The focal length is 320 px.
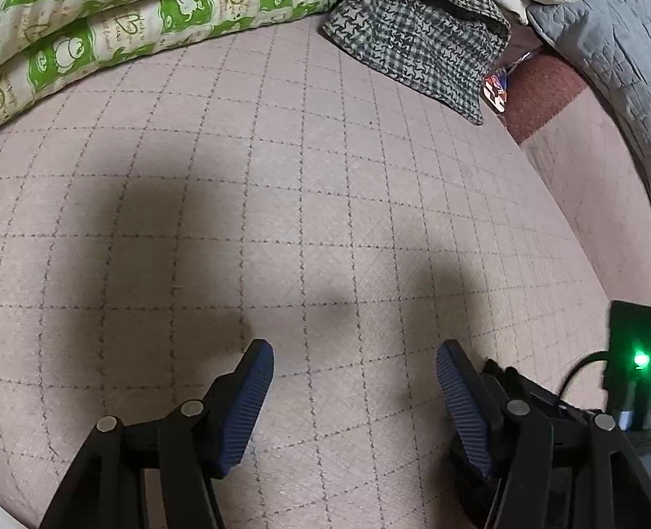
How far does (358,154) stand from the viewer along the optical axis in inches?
8.86

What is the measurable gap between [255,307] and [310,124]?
0.453 ft

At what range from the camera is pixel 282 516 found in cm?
11.7

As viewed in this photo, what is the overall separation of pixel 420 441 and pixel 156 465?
159mm

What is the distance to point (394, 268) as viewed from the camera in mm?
204

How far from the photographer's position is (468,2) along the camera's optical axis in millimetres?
253

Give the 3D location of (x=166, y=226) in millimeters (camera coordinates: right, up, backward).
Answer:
(-80, 18, -143)

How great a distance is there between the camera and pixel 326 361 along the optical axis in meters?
0.160

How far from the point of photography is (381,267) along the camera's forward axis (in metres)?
0.199

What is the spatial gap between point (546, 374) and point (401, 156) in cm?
26.6

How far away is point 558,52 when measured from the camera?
33.4 cm

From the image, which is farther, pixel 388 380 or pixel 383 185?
pixel 383 185

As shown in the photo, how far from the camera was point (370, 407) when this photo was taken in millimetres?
162

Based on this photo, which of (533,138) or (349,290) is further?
(533,138)

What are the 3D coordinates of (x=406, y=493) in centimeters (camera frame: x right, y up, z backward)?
(4.6, -14.0, -15.0)

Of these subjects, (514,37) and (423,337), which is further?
(514,37)

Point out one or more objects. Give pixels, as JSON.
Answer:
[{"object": "green light", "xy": [640, 358]}, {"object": "green blanket", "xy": [101, 4]}]

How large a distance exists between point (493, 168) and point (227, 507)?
1.333 feet
